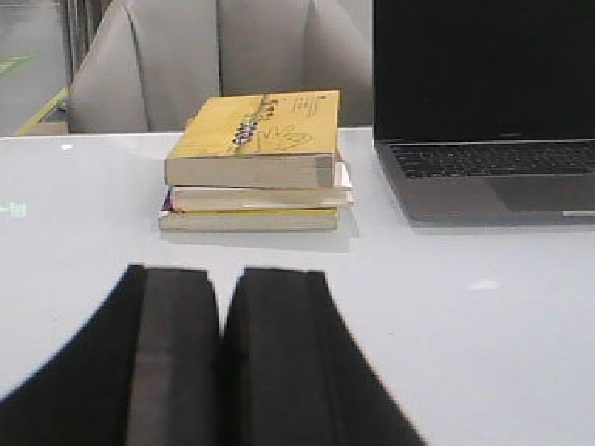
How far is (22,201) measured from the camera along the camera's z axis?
711 millimetres

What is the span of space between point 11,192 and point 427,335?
1.458 feet

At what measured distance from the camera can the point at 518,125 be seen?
83.8 cm

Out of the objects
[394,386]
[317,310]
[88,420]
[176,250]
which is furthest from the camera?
[176,250]

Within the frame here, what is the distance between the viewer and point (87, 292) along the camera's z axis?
55.0cm

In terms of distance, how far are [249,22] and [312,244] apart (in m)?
0.622

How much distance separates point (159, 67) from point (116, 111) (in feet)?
0.403

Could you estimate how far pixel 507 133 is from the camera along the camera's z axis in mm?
838

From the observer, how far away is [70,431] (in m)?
0.076

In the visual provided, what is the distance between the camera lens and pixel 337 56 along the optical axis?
3.663 feet

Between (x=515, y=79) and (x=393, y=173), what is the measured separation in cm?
18.8

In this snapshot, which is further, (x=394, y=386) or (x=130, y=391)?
(x=394, y=386)

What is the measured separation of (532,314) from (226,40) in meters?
0.762

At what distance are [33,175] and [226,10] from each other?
0.496m

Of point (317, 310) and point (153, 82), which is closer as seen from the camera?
point (317, 310)

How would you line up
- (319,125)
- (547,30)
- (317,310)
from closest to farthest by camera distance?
(317,310) < (319,125) < (547,30)

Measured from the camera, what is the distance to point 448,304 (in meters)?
0.539

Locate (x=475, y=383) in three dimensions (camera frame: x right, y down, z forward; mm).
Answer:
(99, 90, 456)

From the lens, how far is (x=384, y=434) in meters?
0.085

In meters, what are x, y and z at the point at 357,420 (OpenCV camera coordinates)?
(0.006, 0.021, 0.086)

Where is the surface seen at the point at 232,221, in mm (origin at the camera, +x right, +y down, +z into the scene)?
(-55, -1, 641)

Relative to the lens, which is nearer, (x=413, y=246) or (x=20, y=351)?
(x=20, y=351)

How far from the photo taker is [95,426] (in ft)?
0.255
